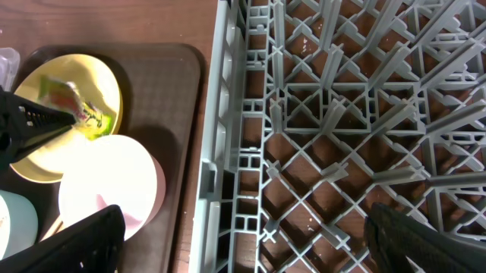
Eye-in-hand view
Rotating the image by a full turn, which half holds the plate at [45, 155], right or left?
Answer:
left
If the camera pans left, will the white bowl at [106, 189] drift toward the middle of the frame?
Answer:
yes
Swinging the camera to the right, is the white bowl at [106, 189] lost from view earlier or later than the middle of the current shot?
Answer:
earlier
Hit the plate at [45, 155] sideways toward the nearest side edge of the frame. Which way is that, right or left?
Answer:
left
